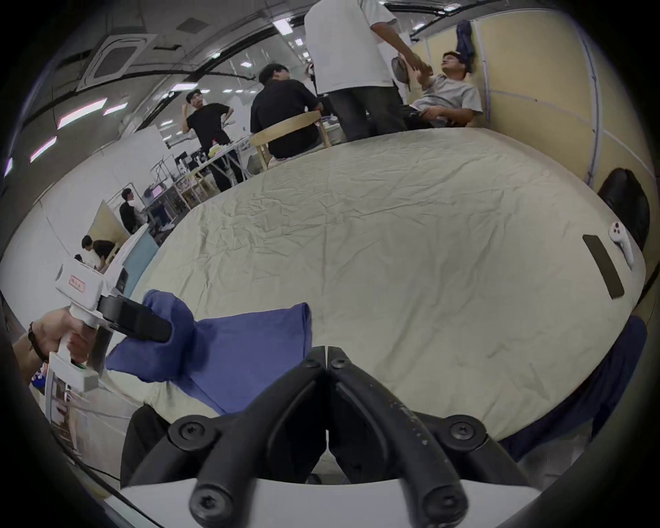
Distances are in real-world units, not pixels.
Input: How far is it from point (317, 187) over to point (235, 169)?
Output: 178.2 centimeters.
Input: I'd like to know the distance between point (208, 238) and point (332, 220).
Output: 48.2 centimeters.
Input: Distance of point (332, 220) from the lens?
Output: 43.0 centimeters.
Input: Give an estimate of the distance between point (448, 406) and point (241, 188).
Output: 112.8 centimeters.
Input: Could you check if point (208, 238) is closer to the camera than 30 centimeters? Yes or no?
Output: No.
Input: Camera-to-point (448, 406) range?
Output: 14.6 centimeters.
